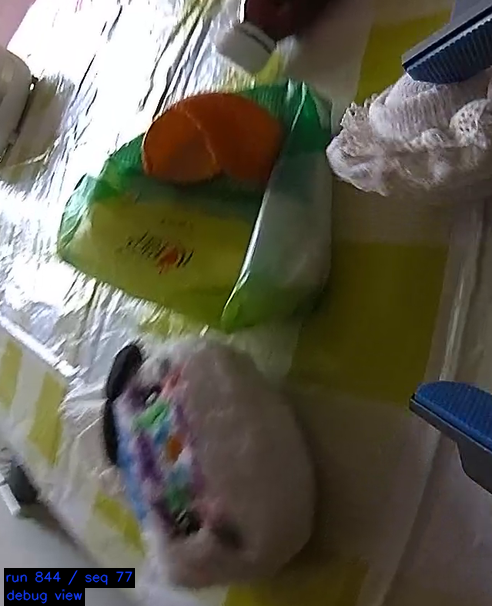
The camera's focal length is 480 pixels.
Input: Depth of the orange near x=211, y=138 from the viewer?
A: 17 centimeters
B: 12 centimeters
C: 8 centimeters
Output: A
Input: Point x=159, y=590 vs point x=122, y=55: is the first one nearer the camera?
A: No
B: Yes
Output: B
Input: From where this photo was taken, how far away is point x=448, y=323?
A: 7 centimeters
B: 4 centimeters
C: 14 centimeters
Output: C
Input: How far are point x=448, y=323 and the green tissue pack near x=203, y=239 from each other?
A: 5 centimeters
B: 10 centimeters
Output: B
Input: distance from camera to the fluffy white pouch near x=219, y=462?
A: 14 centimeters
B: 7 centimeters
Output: A
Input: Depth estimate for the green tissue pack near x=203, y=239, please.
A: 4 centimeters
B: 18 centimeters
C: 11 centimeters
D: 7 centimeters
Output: B
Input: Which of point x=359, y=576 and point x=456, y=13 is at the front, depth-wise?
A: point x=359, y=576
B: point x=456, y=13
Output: B
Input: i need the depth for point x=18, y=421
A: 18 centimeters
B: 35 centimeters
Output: B
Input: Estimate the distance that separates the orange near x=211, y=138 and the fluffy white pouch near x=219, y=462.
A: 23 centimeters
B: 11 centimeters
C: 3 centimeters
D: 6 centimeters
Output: B
